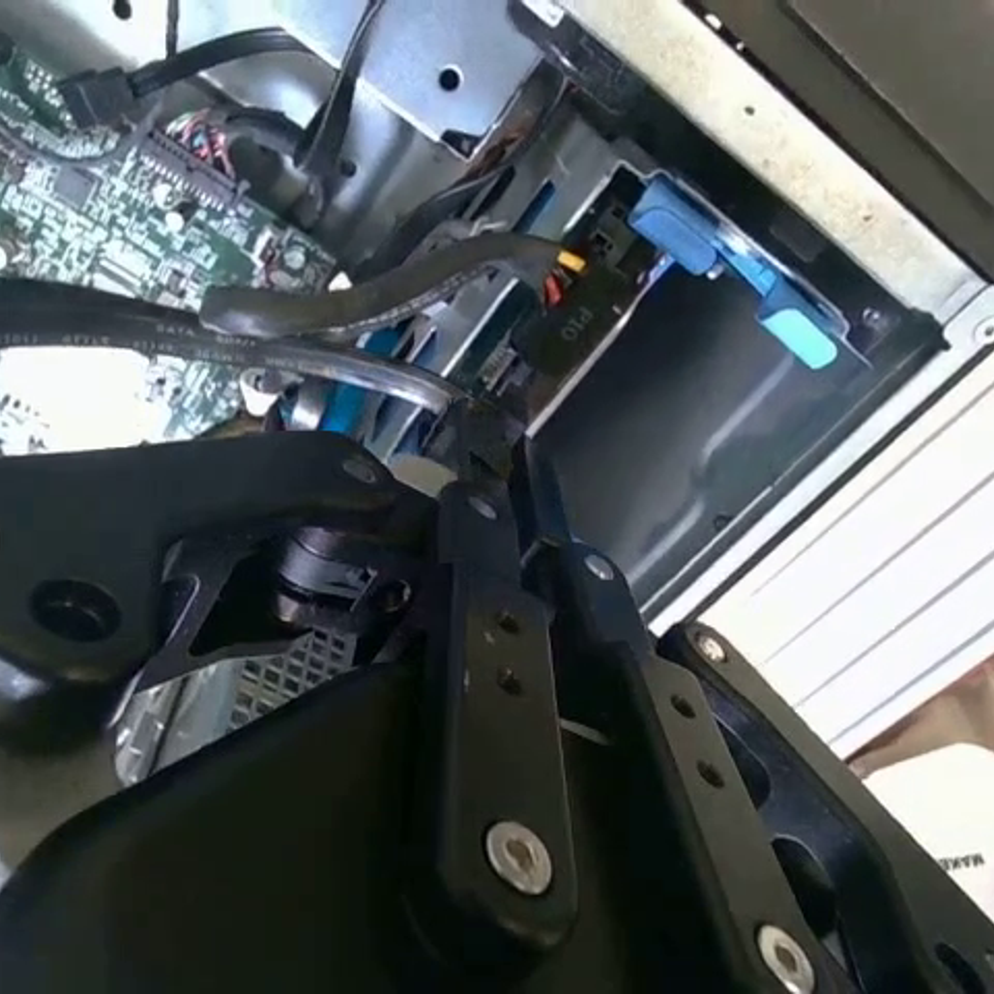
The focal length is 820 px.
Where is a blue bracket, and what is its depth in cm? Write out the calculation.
Pixel: (667, 216)
Edges: (643, 197), (837, 349)
Size in the image = sqrt((837 - 643)**2 + (349 - 197)**2) = 246 px
Physical size ~ 4.7 cm
Distance = focal length * physical size / size in the image = 820 * 4.7 / 246 = 15.7 cm
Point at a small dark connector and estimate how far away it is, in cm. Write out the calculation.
Pixel: (98, 98)
Edges: (68, 111), (130, 86)
Size in the image = sqrt((130 - 68)**2 + (111 - 86)**2) = 67 px
Physical size ~ 1.9 cm
Distance = focal length * physical size / size in the image = 820 * 1.9 / 67 = 23.3 cm
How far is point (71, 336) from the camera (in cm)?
13.2
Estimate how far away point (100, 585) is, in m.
0.072
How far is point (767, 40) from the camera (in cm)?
11.9
